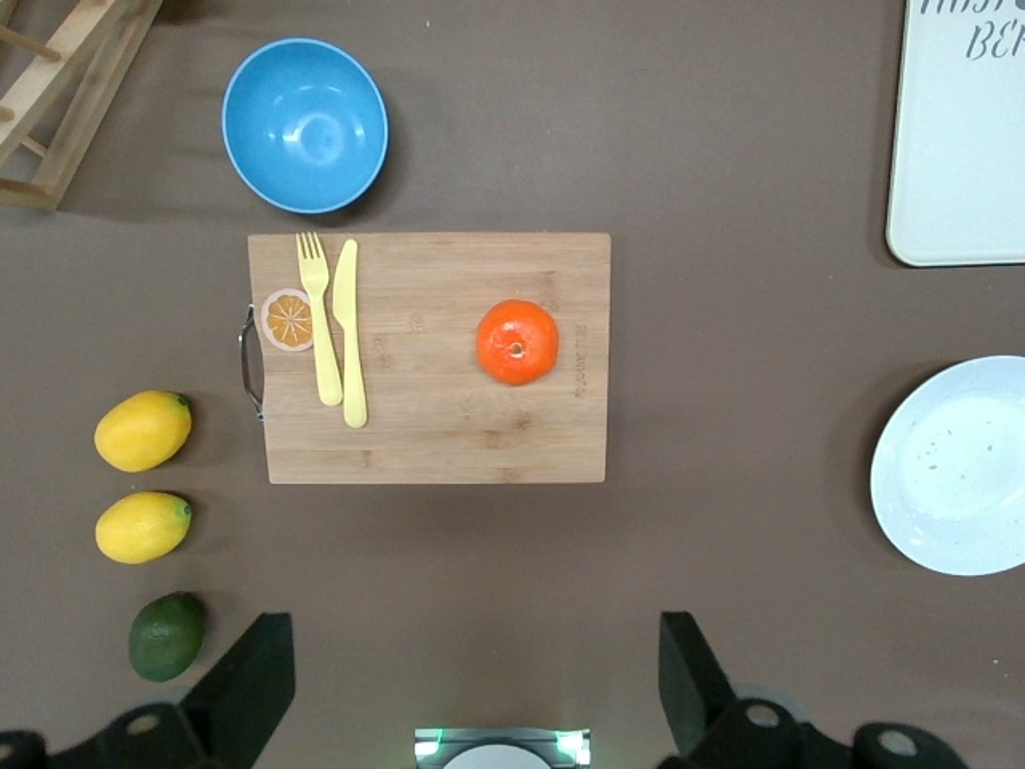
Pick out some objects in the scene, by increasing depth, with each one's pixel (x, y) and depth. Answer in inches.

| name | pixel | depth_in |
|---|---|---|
| wooden rack | [95, 45] | 19.7 |
| orange tomato | [518, 340] | 20.6 |
| blue bowl | [305, 125] | 21.4 |
| yellow lemon | [144, 430] | 21.8 |
| yellow fork | [314, 269] | 22.1 |
| yellow knife | [345, 295] | 22.3 |
| white rectangular tray | [958, 178] | 22.4 |
| orange slice | [285, 316] | 22.5 |
| yellow lemon | [140, 527] | 22.5 |
| wooden cutting board | [434, 417] | 23.4 |
| white plate | [948, 463] | 24.6 |

